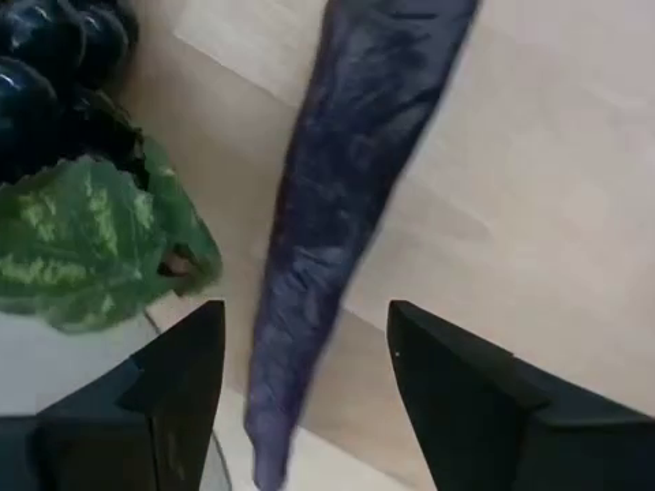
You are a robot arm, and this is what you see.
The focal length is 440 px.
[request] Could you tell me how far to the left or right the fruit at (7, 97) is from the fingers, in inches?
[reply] Left by 2.3in
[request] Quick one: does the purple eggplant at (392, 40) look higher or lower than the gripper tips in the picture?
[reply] Higher
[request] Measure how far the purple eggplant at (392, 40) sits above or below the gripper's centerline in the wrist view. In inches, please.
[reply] Up by 2.6in
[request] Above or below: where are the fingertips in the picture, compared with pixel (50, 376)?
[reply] Above
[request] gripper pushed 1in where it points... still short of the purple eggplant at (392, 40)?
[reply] Yes
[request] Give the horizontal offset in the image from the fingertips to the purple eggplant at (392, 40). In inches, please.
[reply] Right by 0.8in
